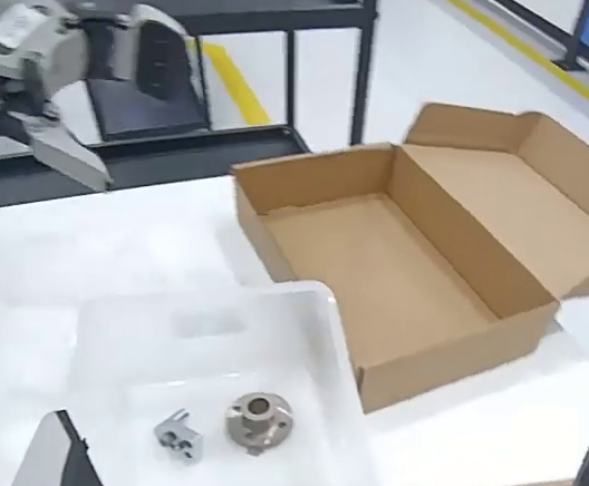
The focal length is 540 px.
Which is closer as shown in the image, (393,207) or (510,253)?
(510,253)

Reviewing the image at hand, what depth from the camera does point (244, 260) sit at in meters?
0.594

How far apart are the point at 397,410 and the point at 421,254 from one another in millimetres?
218

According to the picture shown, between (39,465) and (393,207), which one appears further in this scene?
(393,207)

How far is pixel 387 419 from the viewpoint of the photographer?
0.437 metres

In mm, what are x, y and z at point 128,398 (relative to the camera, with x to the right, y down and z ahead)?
(-144, 136, 459)

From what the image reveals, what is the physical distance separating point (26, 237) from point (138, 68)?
0.297 meters

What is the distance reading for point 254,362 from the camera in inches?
19.03

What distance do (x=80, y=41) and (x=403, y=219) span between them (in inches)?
15.54

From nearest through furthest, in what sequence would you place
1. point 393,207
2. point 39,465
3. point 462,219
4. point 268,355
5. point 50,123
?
point 39,465 < point 50,123 < point 268,355 < point 462,219 < point 393,207

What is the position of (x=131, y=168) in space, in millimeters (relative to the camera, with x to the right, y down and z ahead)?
(-297, -121, 1049)

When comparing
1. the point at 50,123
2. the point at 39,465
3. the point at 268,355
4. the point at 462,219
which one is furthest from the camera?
the point at 462,219

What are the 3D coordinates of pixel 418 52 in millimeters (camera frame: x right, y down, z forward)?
(597, -906, 2748)

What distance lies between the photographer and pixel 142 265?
58.5 cm

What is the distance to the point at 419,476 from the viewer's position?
1.299ft

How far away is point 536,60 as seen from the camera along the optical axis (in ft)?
9.000

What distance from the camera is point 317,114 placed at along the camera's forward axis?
2.181 m

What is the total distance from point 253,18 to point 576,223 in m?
0.530

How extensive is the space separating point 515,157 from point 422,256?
250 millimetres

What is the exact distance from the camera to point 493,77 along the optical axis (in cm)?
256.4

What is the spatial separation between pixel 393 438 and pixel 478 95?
2251mm

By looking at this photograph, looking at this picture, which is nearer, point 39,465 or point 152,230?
point 39,465

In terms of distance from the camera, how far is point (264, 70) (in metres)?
2.439
